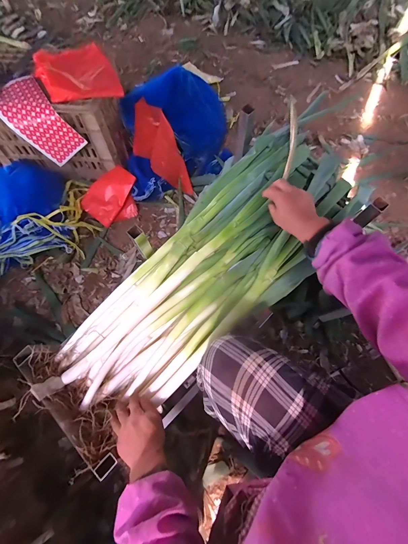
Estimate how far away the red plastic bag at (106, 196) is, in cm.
98.2
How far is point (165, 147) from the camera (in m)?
0.910
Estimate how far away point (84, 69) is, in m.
0.830
